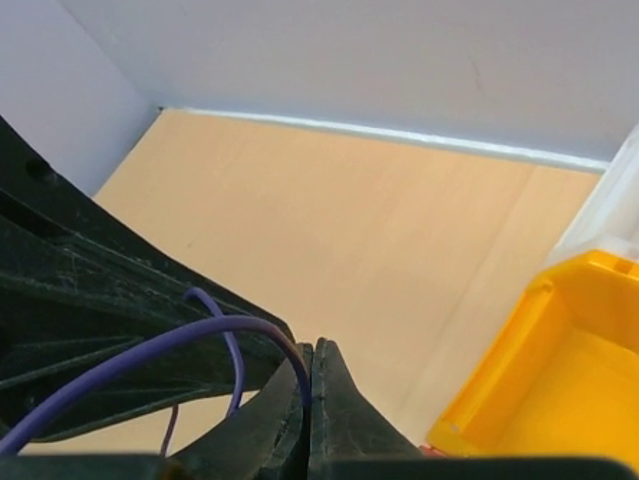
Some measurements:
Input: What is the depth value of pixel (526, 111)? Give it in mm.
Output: 398 mm.
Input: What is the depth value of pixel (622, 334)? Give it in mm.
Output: 291 mm.
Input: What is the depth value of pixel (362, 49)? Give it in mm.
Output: 446 mm.
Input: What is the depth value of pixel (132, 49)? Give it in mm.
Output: 679 mm.
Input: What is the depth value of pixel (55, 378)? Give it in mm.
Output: 152 mm.
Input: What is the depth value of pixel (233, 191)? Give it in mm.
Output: 571 mm.
